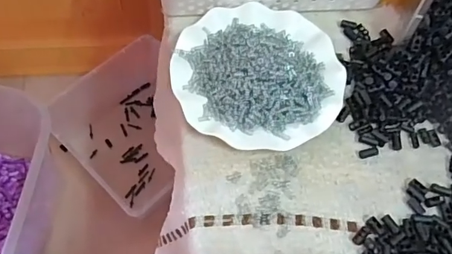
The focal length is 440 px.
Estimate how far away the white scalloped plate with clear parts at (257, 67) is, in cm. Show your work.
Endpoints: (170, 76), (346, 76)
Real size: about 18.9 cm
Apparent size = 346 - 170 = 176 px
Distance from the camera = focal length * real size / apparent size = 440 * 18.9 / 176 = 47.2 cm
